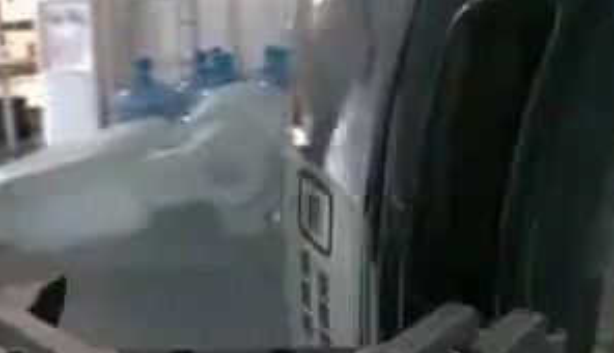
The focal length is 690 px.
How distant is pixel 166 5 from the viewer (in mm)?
3616

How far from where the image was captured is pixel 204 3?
143.61 inches

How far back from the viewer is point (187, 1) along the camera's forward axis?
3.63 metres

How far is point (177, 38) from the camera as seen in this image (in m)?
3.66
